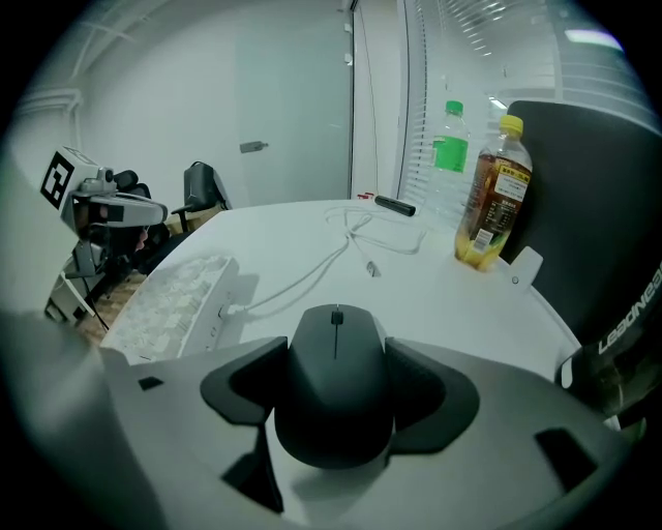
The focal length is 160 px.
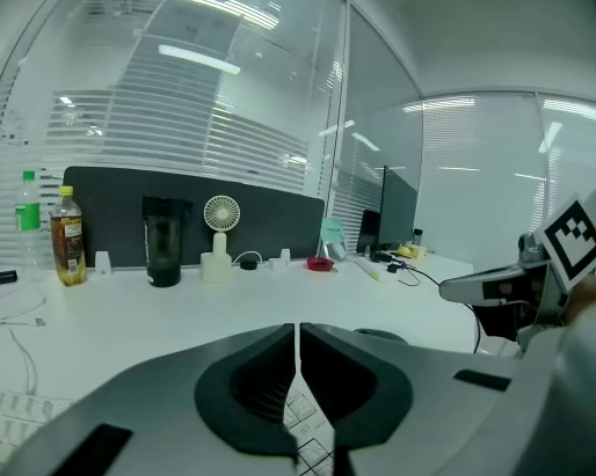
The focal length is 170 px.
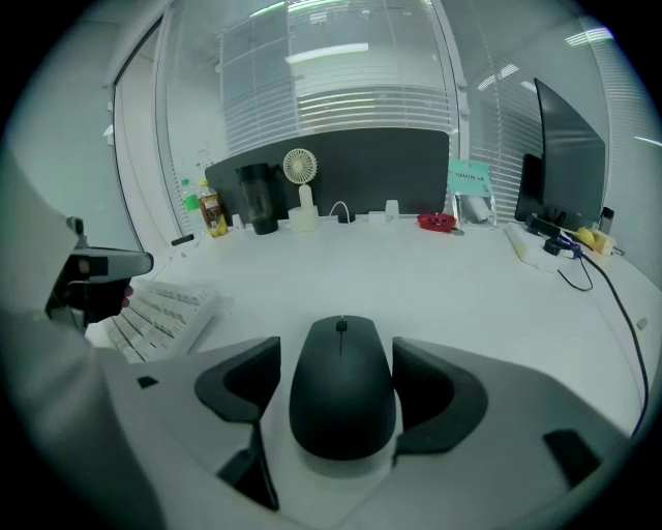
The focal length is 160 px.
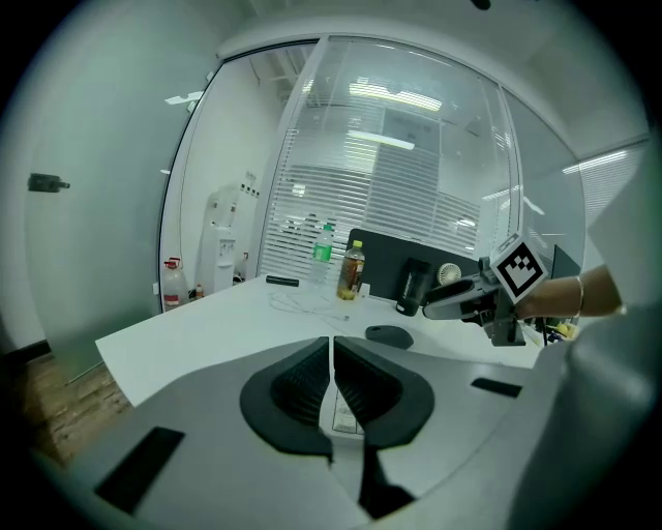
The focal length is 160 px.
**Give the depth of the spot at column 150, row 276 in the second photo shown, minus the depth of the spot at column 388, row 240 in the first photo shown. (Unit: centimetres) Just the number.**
5.8

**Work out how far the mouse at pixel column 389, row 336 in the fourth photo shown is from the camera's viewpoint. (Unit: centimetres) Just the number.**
30.4

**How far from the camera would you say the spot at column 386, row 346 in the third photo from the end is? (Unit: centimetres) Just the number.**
6.8

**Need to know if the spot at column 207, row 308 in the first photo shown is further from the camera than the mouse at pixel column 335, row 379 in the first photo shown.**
Yes

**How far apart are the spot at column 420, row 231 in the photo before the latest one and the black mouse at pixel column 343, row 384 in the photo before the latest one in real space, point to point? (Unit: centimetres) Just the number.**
36.6

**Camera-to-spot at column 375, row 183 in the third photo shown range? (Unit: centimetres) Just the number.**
39.7

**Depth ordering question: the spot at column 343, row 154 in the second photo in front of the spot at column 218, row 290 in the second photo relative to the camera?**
No

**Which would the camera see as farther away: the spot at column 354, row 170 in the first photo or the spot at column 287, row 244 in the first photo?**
spot at column 354, row 170 in the first photo

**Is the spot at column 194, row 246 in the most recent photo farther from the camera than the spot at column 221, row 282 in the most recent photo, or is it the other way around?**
spot at column 221, row 282 in the most recent photo

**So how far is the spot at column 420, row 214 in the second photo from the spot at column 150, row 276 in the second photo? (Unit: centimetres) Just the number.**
193.4

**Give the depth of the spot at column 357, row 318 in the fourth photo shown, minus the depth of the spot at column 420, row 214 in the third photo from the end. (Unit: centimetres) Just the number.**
-108.1

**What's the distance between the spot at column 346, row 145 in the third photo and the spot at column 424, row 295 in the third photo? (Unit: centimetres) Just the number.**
40.1

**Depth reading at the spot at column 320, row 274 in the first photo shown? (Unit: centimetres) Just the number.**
17.7

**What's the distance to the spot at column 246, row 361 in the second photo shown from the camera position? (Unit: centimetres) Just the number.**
5.9

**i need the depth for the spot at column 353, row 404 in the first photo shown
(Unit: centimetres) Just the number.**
6.6

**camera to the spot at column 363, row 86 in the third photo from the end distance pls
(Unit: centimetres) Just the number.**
77.7

